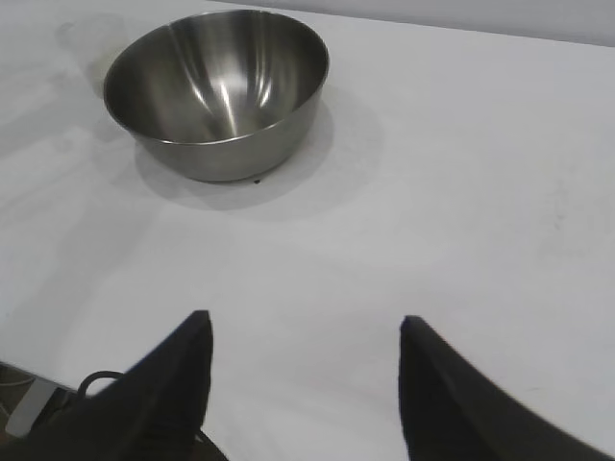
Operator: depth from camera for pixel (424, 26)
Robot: Looks like 62.8 cm.
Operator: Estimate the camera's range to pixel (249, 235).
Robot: 43.1 cm.
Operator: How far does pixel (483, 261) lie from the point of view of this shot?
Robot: Approximately 39.7 cm.
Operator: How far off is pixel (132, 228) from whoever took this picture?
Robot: Pixel (132, 228) sits about 44.4 cm away.
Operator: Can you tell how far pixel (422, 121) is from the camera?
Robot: Maybe 51.0 cm.
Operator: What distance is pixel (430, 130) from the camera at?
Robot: Its depth is about 50.1 cm.
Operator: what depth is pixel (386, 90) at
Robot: Around 54.7 cm.
